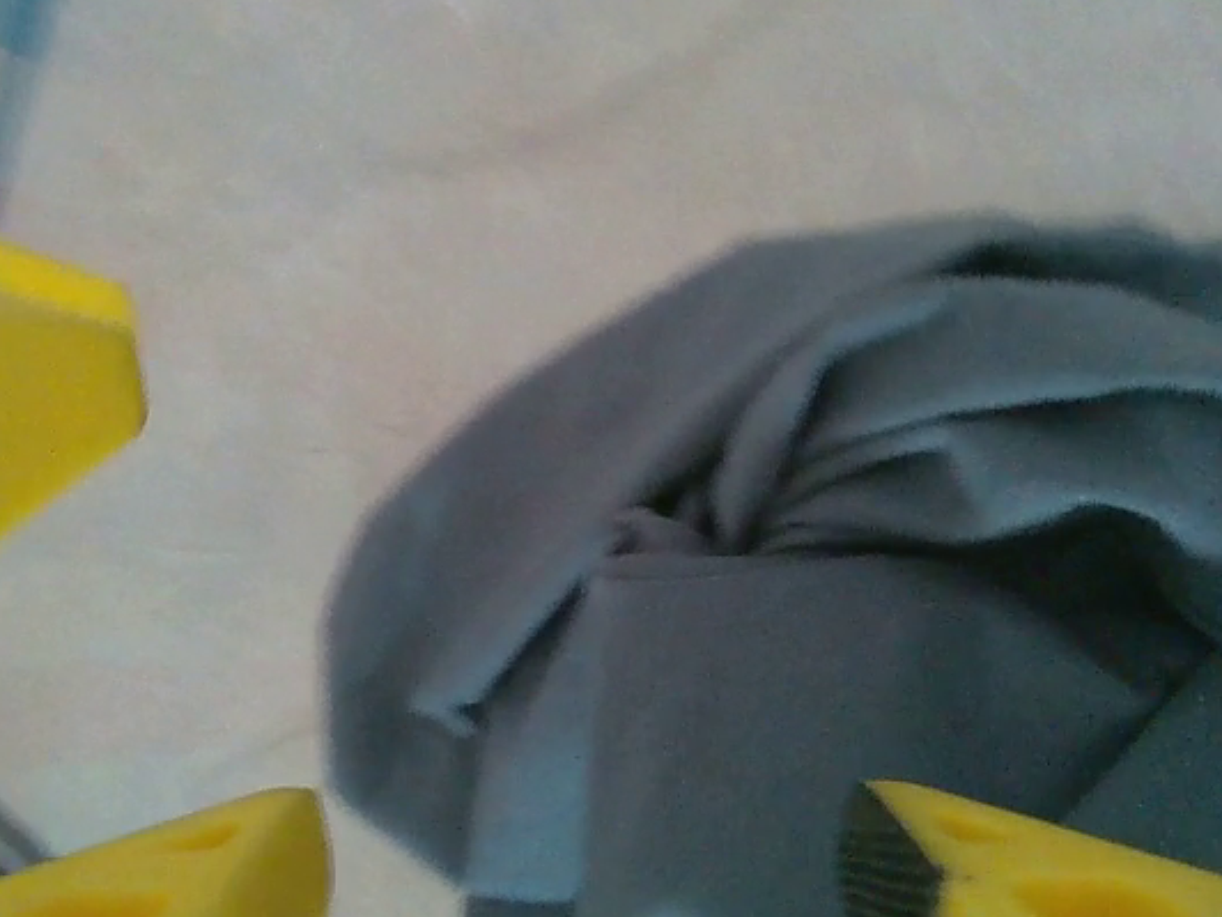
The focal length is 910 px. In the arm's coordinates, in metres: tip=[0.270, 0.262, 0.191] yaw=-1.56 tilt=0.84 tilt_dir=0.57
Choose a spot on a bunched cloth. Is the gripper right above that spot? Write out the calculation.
Bunched cloth: at (857, 628)
Spot straight below the gripper: (812, 775)
Error right in the image: about 0.008 m
Error up in the image: about 0.026 m
Image right, in the arm's axes = (cos(yaw), sin(yaw)) = (cos(-1.56), sin(-1.56)) = (0.011, -1.000)
Image up, in the arm's axes = (-sin(yaw), cos(yaw)) = (1.000, 0.011)
Move = error right * image right + error up * image up = 0.008 * (0.011, -1.000) + 0.026 * (1.000, 0.011) = (0.026, -0.008) m
Goal = tip + move = (0.270, 0.262) + (0.026, -0.008) = (0.296, 0.254) m
Length of the move = sqrt(0.026^2 + (-0.008)^2) = 0.027 m
Lined up (within 0.02 m)? 0.027 >= 0.02, so no
